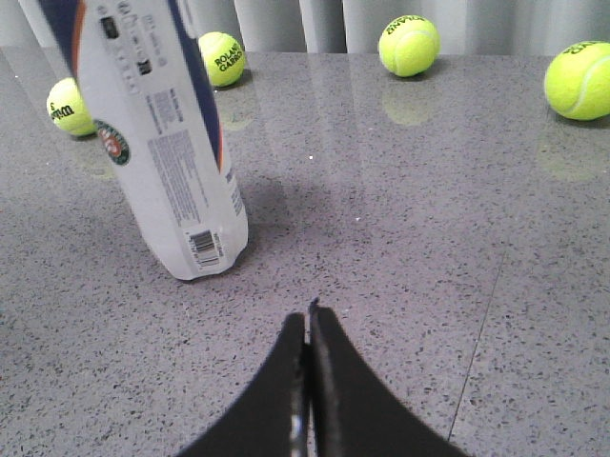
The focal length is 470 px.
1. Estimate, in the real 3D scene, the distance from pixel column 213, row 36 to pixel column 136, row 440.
approx. 0.489 metres
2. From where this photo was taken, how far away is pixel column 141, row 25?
approx. 0.233 metres
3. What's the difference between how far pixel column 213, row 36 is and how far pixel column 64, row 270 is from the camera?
approx. 0.220 metres
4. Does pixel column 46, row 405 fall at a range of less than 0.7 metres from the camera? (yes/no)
yes
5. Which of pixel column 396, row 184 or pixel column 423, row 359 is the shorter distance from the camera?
pixel column 423, row 359
